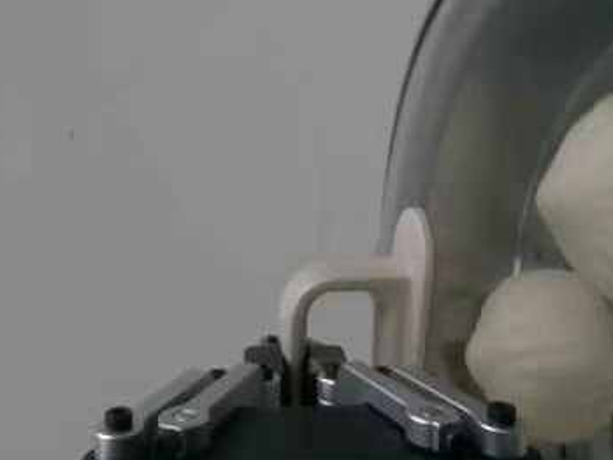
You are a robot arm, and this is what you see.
Prompt: Of the two, the surface at 489,353 and the surface at 229,179, which is closest to the camera?
Response: The surface at 489,353

Prompt: What distance is the surface at 334,336 from the camera at?
Response: 51.2 cm

Prompt: Along the viewing direction, how far away is the surface at 88,244?
Response: 48.5 cm

